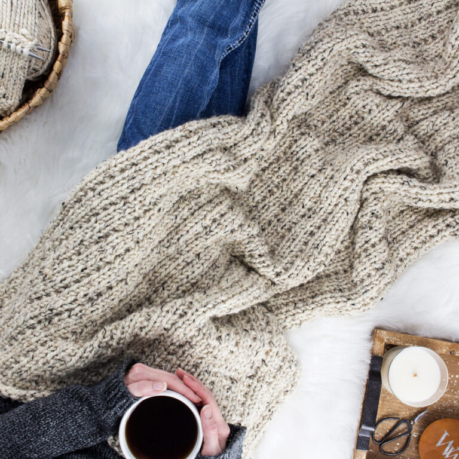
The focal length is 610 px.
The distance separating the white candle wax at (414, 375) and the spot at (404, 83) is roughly 39.3 cm.
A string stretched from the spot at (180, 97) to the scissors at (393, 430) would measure 54.6 cm.
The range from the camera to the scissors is 85.4 cm.
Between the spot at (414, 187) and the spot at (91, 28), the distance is 50.9 cm.
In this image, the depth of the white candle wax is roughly 81.3 cm.
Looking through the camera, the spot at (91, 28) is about 88.0 cm away.
